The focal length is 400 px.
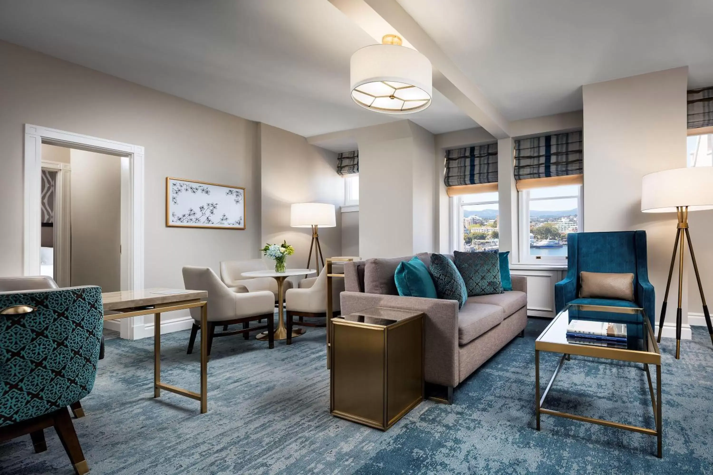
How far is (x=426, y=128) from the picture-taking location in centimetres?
561

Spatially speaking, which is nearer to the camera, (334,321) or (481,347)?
(334,321)

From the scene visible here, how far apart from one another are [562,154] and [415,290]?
3606 mm

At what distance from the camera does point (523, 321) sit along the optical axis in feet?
12.4

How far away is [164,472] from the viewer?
1604 millimetres

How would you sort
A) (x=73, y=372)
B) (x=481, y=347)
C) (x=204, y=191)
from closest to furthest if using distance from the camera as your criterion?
1. (x=73, y=372)
2. (x=481, y=347)
3. (x=204, y=191)

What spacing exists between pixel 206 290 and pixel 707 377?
3.60 metres

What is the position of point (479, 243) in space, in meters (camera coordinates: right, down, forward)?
(1.79, 0.08, 5.84)

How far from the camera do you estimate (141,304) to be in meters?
1.84

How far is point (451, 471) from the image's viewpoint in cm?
160

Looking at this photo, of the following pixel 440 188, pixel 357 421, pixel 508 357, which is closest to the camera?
pixel 357 421

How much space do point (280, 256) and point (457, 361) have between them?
7.71 ft

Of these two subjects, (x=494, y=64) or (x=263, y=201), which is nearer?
(x=494, y=64)

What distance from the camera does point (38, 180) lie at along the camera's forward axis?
3373 mm

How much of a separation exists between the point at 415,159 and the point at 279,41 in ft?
8.62

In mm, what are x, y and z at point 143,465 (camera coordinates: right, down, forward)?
(-882, 946, 1661)

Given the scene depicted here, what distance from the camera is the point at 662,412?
217 centimetres

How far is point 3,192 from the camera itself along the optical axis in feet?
10.4

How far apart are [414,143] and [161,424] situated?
14.1ft

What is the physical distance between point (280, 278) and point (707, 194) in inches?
144

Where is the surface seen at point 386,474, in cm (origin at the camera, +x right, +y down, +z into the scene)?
(12, 94, 158)

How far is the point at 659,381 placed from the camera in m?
1.74

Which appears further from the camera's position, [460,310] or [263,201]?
[263,201]
